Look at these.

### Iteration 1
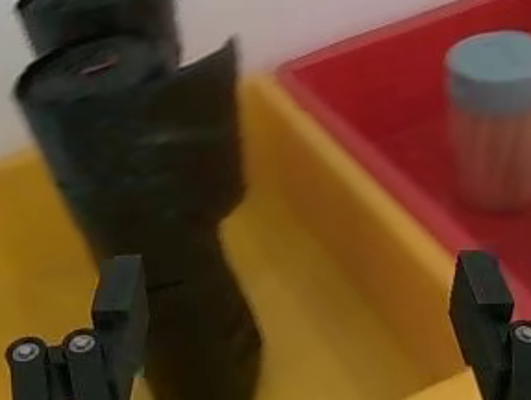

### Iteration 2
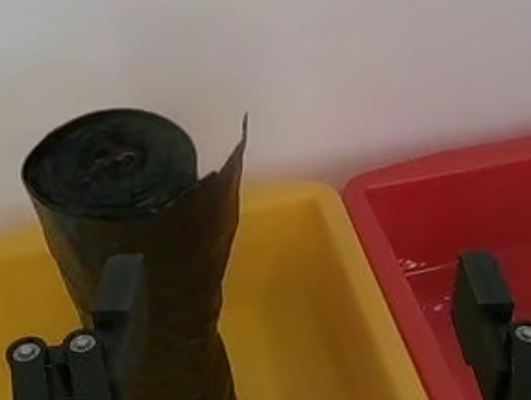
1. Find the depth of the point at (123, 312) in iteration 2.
158mm
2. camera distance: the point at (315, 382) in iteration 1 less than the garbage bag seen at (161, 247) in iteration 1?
no
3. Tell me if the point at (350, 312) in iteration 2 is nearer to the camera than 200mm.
no
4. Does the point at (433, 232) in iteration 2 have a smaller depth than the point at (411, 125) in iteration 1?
yes
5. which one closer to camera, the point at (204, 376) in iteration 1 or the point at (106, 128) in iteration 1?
the point at (106, 128) in iteration 1
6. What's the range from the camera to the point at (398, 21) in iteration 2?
343mm
